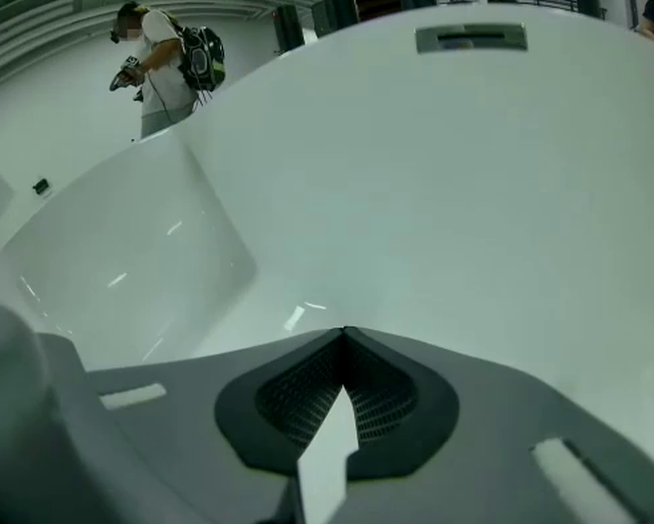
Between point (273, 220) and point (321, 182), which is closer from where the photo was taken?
point (321, 182)

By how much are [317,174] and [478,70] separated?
0.819 feet

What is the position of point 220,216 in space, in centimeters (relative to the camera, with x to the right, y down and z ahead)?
(-31.0, -12.3, 54.1)

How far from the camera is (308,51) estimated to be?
0.176 meters

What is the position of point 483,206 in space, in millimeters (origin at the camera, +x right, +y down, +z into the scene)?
(179, -59, 183)

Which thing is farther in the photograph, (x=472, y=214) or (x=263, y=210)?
(x=263, y=210)

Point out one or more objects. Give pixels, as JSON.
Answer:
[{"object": "overflow plate", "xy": [471, 39]}, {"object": "person", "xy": [170, 61]}]

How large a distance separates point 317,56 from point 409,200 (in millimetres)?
226

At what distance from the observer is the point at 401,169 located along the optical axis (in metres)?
0.217

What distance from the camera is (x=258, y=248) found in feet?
1.741

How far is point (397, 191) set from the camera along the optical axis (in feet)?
0.782

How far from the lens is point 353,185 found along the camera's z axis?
270mm

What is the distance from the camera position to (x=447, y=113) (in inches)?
5.83

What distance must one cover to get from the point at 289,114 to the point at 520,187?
32.2 cm

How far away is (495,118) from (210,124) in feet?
1.771

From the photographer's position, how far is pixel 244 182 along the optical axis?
0.416 m

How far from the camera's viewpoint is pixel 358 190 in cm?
27.1

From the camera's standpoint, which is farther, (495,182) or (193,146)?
(193,146)
